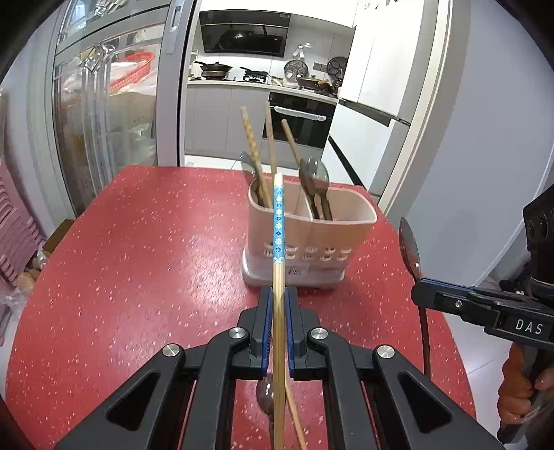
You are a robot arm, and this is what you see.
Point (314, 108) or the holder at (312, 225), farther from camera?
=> Point (314, 108).
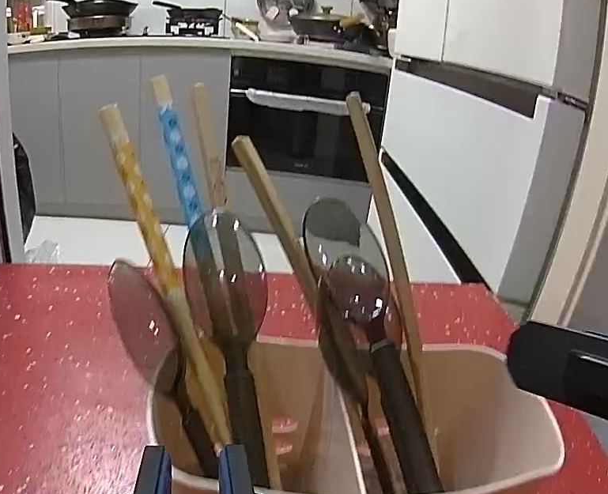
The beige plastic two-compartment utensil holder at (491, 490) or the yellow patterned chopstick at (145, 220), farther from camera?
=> The yellow patterned chopstick.
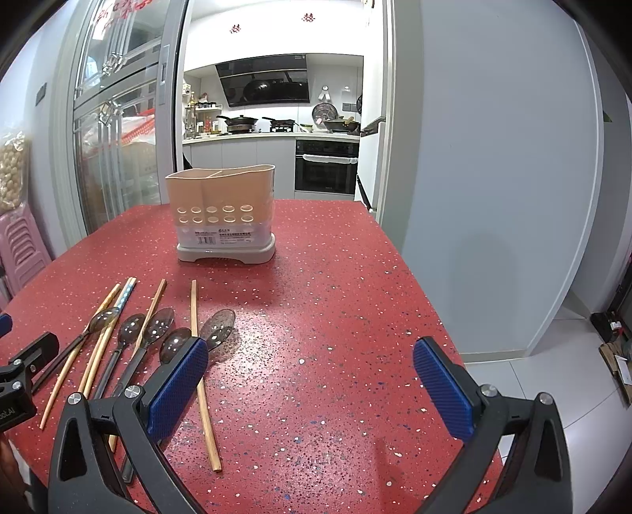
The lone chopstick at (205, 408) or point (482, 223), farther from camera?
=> Point (482, 223).
